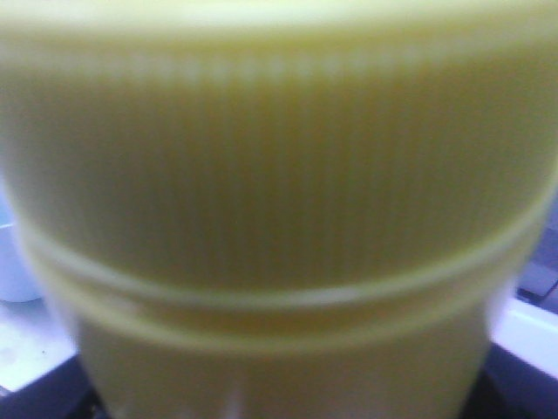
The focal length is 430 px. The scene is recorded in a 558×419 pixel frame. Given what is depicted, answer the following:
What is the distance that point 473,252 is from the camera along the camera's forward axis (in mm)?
88

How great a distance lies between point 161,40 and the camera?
0.070 m

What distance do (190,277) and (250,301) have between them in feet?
0.034

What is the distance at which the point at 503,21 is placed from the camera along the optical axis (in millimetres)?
78

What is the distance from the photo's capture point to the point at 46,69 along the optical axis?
0.073m

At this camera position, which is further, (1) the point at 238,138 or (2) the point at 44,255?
(2) the point at 44,255

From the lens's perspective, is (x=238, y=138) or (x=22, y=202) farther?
(x=22, y=202)

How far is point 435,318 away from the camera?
0.073 meters

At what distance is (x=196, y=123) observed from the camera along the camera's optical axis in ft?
0.212

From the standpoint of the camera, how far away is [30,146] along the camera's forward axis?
7.6 centimetres

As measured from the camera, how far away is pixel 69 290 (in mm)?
76

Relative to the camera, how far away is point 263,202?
0.211 ft

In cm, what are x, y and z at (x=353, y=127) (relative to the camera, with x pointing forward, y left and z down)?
(6.6, -1.2, -1.1)

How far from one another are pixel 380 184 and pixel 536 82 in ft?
0.139

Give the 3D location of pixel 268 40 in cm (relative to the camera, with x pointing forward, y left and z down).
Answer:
(6.9, 0.1, -2.5)

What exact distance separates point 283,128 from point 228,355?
0.039 metres

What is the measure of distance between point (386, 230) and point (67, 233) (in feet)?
0.187

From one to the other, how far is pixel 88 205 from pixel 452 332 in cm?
6.3

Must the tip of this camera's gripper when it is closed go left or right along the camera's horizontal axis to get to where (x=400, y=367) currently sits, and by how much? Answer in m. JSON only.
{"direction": "right", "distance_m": 0.018}

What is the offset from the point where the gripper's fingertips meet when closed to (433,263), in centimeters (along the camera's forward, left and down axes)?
(-3.6, -2.6, -2.0)

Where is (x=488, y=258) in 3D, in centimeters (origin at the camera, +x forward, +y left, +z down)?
(9.2, -4.5, 1.3)

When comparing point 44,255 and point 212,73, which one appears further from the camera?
point 44,255

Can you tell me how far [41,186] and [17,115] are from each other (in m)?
0.013

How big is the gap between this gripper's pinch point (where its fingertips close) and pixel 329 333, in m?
0.041
